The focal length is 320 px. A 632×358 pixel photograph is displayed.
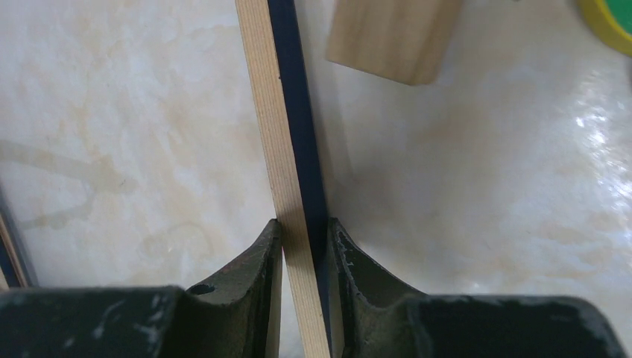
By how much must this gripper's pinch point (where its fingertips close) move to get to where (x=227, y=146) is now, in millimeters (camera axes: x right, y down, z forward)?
(-43, -39, 22)

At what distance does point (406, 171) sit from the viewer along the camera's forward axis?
0.13 metres

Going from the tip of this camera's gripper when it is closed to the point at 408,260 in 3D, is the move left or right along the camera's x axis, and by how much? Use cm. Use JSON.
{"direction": "right", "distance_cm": 4.4}

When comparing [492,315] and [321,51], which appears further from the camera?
[321,51]

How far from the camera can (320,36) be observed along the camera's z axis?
130mm

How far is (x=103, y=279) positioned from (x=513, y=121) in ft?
1.11

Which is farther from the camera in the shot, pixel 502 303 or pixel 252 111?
pixel 252 111

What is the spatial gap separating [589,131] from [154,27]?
0.20m

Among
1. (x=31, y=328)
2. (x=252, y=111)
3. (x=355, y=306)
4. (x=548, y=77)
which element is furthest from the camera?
(x=252, y=111)

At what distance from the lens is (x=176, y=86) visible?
0.18 m

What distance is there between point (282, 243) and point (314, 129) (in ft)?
0.17

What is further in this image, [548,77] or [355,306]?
[548,77]

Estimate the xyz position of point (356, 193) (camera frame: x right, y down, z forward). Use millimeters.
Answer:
(18, 5, 141)

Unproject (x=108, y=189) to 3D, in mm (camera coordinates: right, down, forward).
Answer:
(-159, 7, 244)

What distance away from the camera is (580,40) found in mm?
92

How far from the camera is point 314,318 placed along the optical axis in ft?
0.48

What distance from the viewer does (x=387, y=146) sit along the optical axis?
0.13 metres

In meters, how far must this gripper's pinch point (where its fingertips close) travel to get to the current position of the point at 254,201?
0.04

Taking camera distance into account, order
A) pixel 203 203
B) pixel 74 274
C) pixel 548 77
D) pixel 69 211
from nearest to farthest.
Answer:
pixel 548 77, pixel 203 203, pixel 69 211, pixel 74 274

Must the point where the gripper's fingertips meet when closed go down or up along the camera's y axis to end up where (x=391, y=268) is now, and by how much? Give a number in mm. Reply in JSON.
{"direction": "down", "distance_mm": 19}

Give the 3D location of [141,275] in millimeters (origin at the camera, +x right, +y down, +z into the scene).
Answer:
(-140, 76, 256)

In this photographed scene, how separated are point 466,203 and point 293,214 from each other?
2.71 inches

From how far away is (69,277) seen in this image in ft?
1.09

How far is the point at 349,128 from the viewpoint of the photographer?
13.5 centimetres

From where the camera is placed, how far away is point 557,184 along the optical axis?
0.10 metres

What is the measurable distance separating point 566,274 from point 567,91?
62 millimetres

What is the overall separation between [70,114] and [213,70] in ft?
0.51
